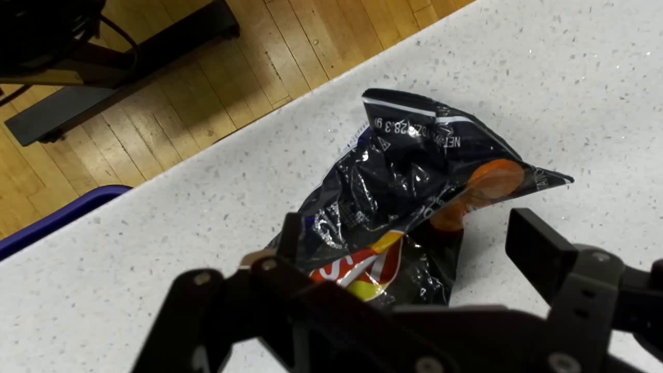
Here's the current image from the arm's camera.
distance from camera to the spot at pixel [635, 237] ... 257 mm
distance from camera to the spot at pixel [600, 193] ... 247 mm
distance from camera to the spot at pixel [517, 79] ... 226 mm
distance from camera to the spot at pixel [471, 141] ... 188 mm
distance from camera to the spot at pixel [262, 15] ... 1022 mm
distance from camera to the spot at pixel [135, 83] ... 965 mm
